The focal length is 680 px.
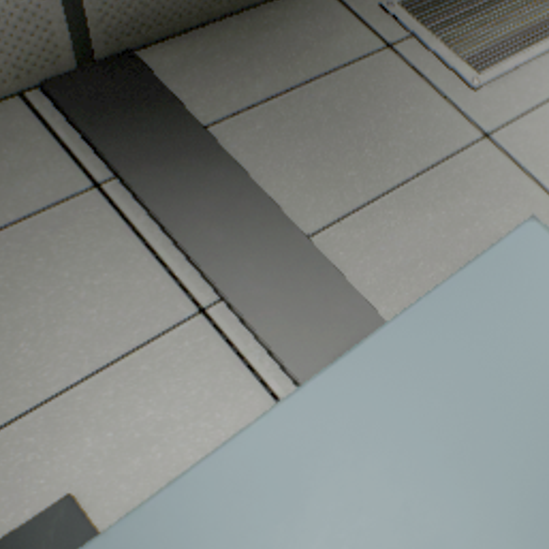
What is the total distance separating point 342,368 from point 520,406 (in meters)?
0.42

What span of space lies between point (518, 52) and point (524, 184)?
0.61 meters

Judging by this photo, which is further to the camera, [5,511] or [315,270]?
[315,270]

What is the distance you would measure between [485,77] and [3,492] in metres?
1.93

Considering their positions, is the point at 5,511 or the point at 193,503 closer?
the point at 193,503

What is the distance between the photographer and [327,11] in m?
2.51

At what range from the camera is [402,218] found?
201 centimetres

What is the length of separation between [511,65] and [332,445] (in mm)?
1634

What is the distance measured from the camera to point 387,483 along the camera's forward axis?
1.40m

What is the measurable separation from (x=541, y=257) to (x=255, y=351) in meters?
0.77

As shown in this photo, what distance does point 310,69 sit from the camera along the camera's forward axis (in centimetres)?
234

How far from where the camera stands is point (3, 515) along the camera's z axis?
1.49 m

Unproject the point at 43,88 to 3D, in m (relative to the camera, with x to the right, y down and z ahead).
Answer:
(-0.63, -0.52, 2.16)

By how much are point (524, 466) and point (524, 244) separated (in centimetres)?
59

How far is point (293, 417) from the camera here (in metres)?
1.48

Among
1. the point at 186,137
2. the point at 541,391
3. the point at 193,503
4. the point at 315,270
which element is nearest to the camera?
the point at 193,503

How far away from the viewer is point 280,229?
1.92 metres

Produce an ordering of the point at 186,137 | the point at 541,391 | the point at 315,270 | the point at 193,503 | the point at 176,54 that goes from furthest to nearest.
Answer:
the point at 176,54, the point at 186,137, the point at 315,270, the point at 541,391, the point at 193,503

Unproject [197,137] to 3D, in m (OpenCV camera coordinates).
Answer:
(-0.20, -0.38, 2.09)

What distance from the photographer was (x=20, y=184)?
6.54 ft

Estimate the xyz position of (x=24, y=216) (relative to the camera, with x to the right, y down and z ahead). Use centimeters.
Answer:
(-63, -14, 193)

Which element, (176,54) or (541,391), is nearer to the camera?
(541,391)

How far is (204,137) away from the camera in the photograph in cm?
209
